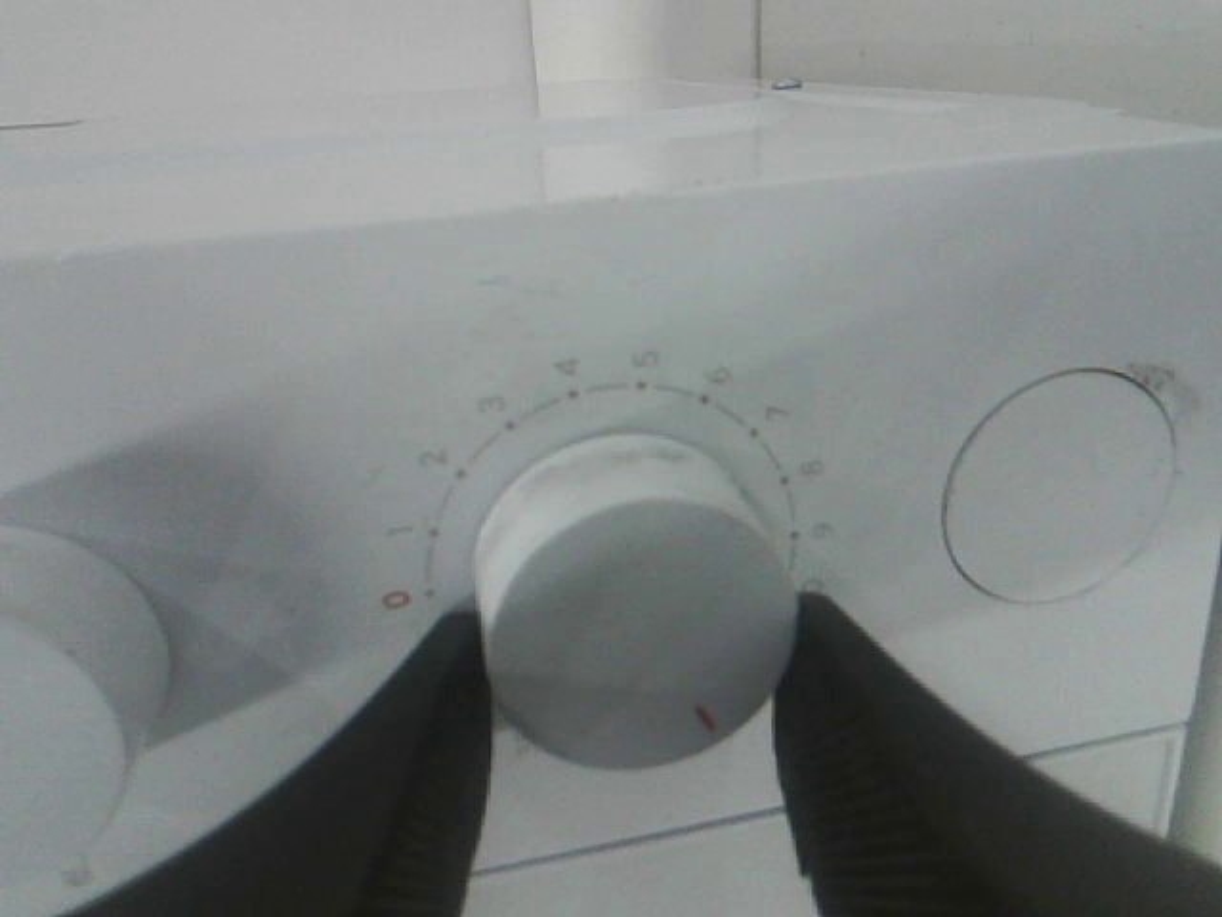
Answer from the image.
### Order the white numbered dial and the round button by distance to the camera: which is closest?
white numbered dial

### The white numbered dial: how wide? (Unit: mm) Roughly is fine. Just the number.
35

